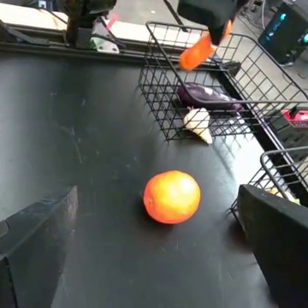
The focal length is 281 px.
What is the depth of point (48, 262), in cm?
8.0
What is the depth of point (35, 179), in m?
0.387
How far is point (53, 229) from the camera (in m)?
0.082
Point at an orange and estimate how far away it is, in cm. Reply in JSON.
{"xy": [171, 196], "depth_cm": 36.4}
